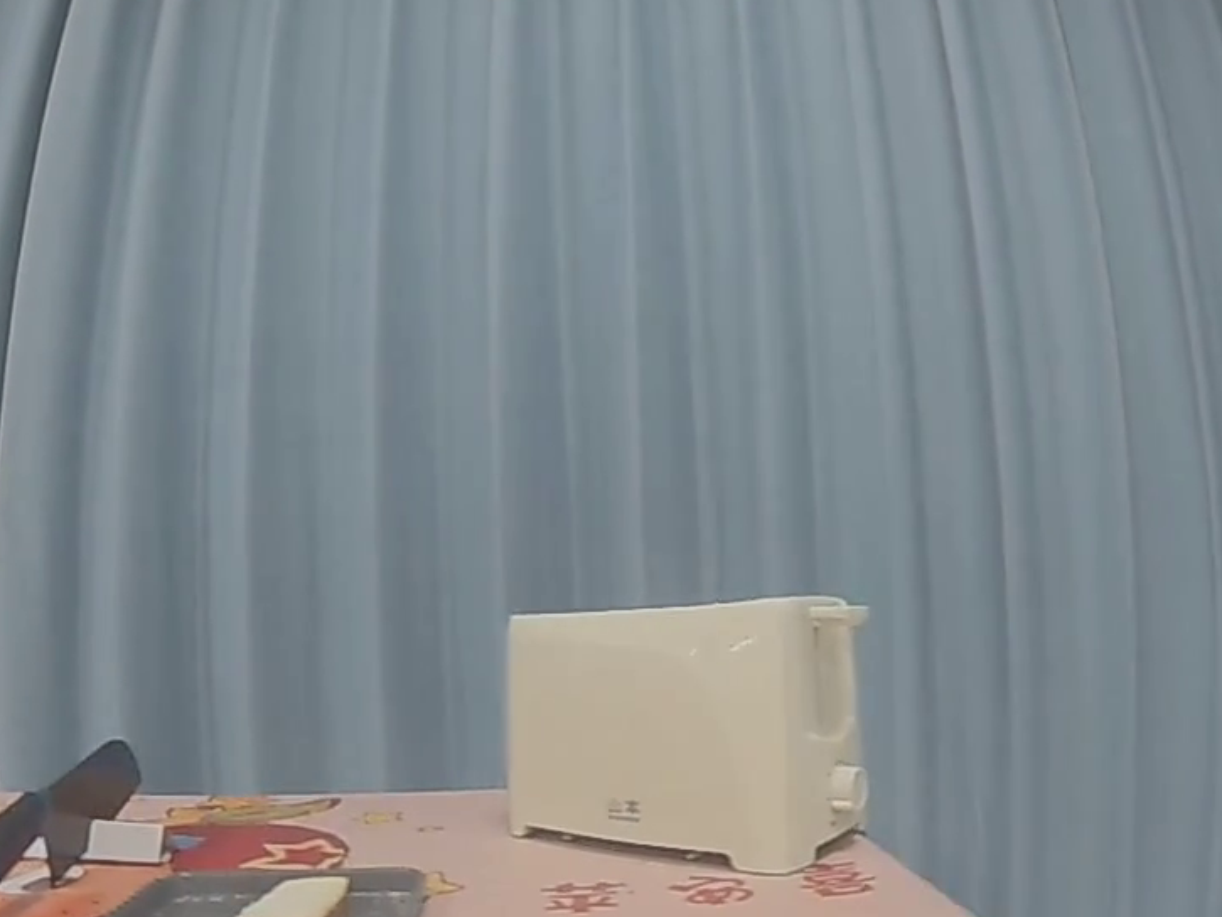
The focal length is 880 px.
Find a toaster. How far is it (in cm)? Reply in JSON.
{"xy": [675, 730], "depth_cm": 52.8}
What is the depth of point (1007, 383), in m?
1.34
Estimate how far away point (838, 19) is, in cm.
135.7
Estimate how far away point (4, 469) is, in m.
1.20
